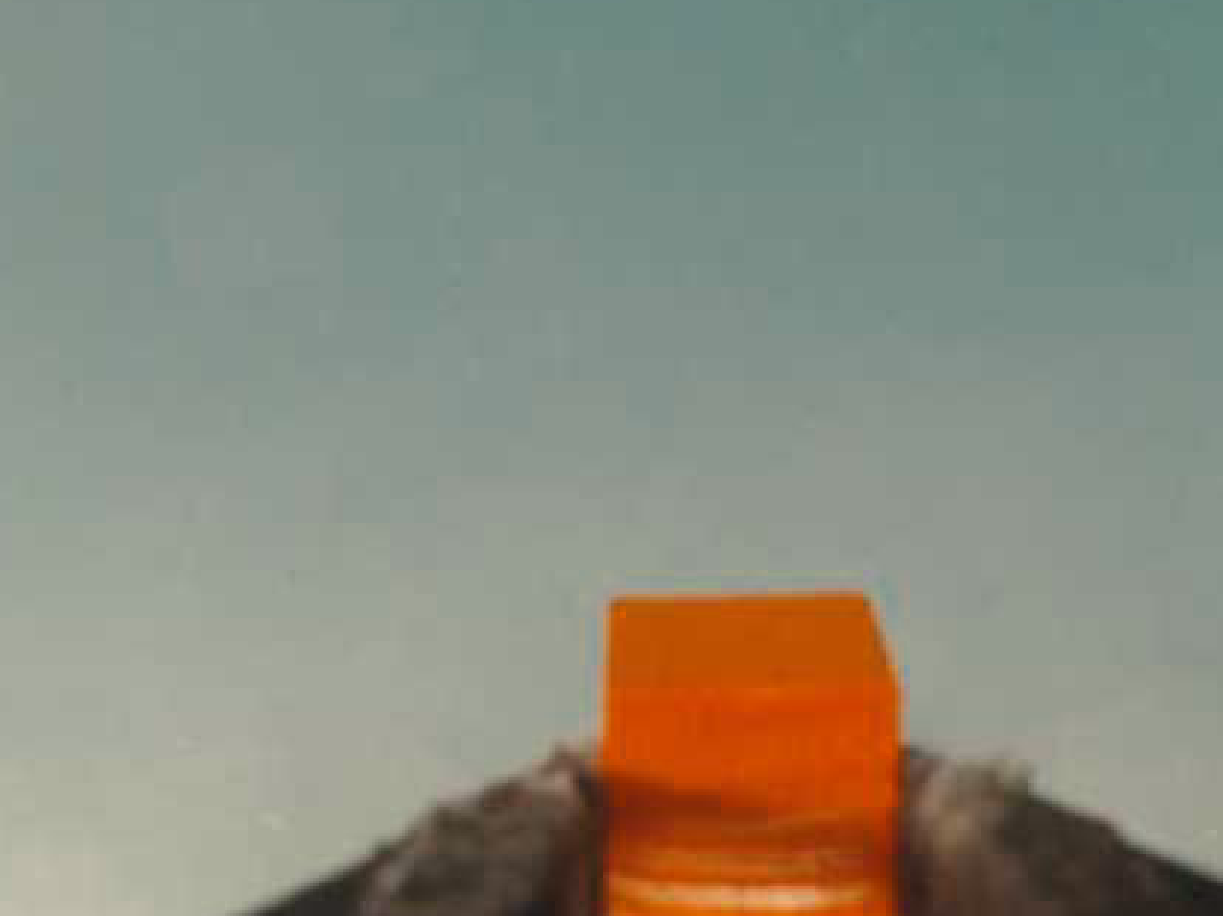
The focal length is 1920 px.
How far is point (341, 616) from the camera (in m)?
0.316
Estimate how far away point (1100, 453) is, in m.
0.306
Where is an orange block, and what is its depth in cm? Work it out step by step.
Position in the image: (748, 710)
Edge pixels: (604, 774), (896, 774)
Span in the image = 896 − 604 = 292 px
Physical span ≈ 2.2 cm
Distance = focal length × physical span / span in the image = 1920 × 2.2 / 292 = 14.5 cm
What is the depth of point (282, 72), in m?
0.286
